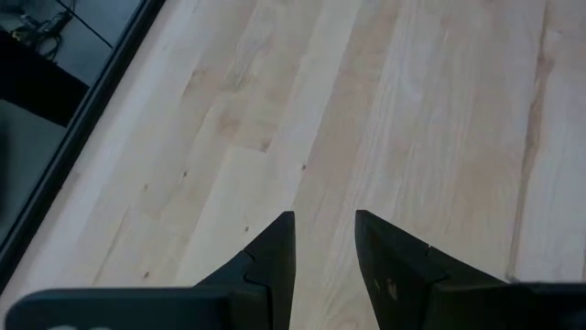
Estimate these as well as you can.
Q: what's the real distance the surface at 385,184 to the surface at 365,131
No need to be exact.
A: That's roughly 6 cm.
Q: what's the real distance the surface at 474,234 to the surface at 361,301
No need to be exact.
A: That's roughly 11 cm.
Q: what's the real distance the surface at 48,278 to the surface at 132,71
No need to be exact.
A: That's roughly 28 cm.
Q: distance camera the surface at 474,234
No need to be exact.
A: It's 25 cm away.
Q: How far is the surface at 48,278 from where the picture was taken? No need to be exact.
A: The surface at 48,278 sits about 33 cm away.
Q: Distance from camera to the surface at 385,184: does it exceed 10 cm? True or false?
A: True.
